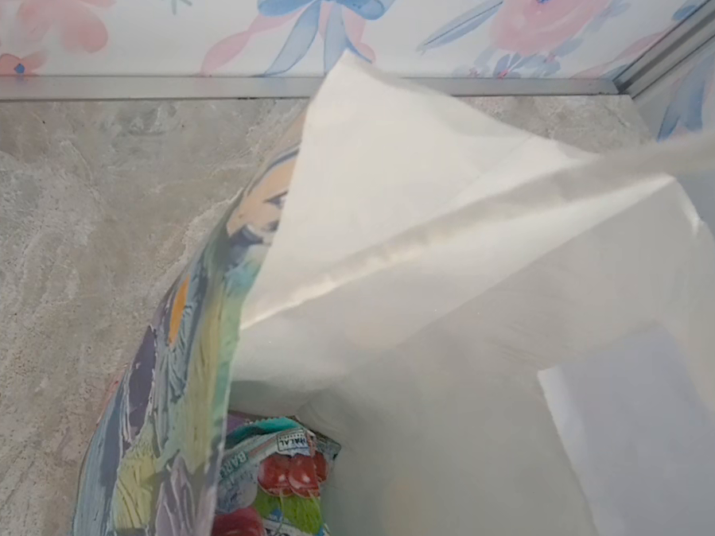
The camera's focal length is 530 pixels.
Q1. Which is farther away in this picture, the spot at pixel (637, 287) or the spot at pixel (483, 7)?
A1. spot at pixel (483, 7)

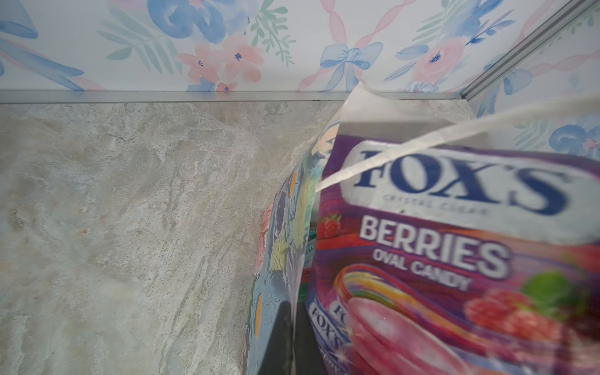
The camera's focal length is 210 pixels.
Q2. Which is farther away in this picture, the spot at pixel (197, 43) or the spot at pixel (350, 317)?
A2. spot at pixel (197, 43)

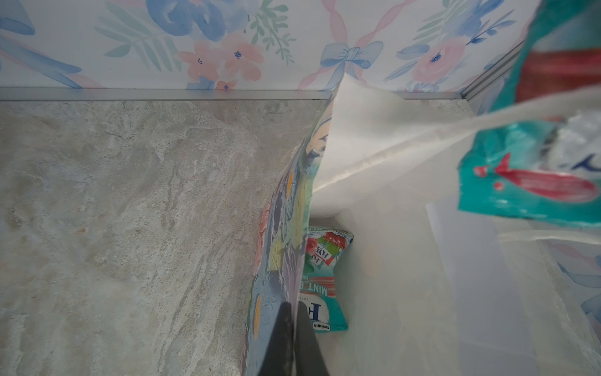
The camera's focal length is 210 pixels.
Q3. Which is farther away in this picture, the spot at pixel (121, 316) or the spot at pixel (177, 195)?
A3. spot at pixel (177, 195)

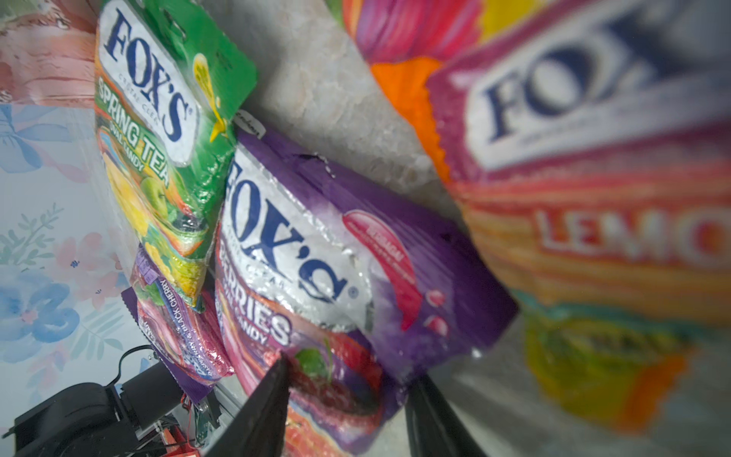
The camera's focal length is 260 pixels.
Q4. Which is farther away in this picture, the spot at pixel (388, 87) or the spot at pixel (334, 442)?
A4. spot at pixel (334, 442)

